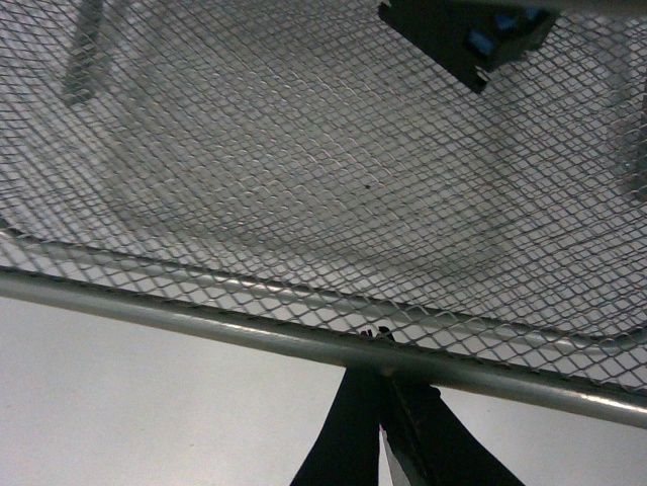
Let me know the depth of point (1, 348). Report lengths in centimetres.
about 19.2 cm
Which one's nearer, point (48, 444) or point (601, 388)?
point (601, 388)
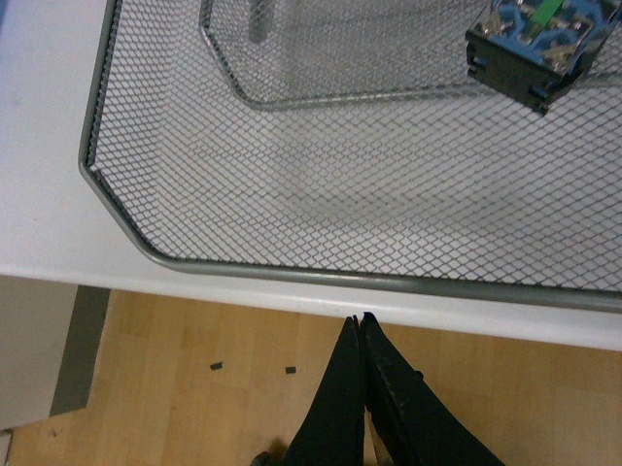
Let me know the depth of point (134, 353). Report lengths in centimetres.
about 121.0 cm
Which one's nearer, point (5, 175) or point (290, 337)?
point (5, 175)
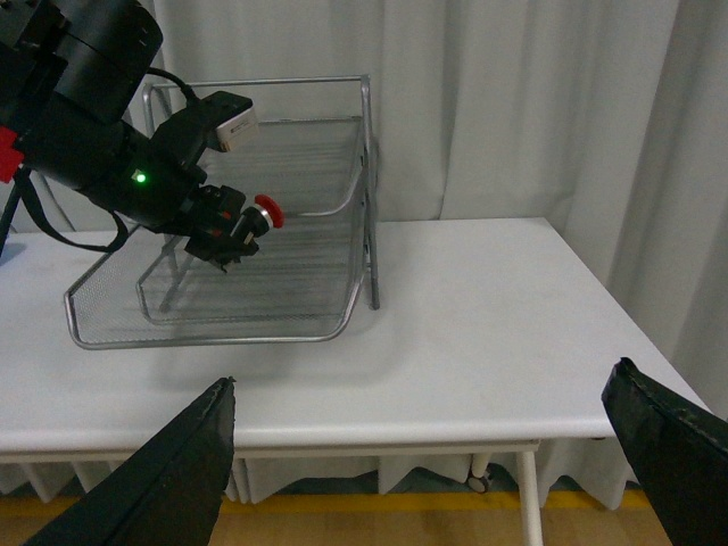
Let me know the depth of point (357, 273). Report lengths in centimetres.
about 45.5 cm
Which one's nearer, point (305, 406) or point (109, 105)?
point (109, 105)
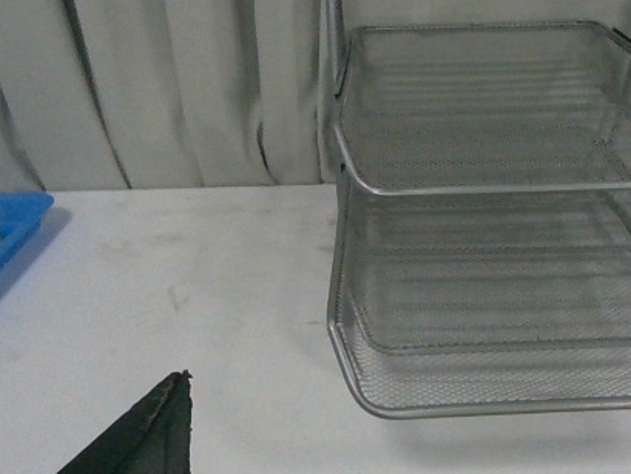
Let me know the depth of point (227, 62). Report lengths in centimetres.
about 64.4 cm
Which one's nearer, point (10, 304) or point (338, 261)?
point (338, 261)
